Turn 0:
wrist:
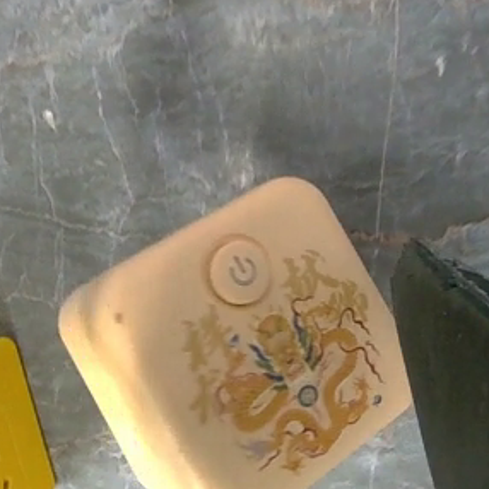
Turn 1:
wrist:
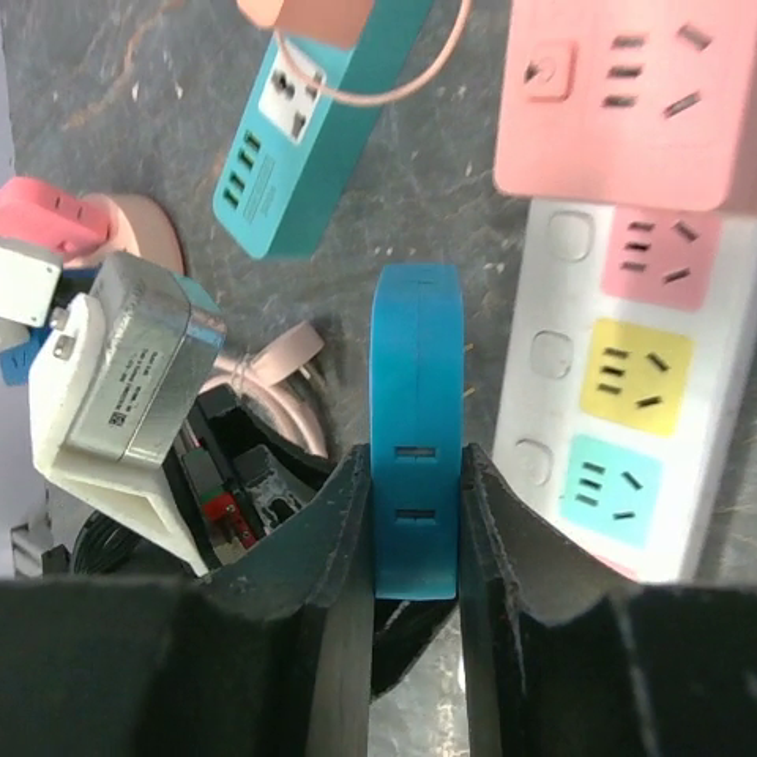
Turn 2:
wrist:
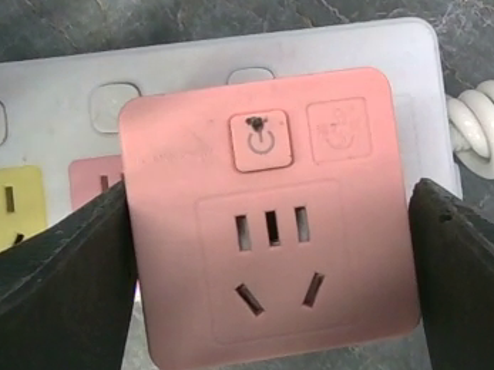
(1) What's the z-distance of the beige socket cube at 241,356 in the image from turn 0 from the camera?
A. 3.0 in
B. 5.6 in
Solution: B
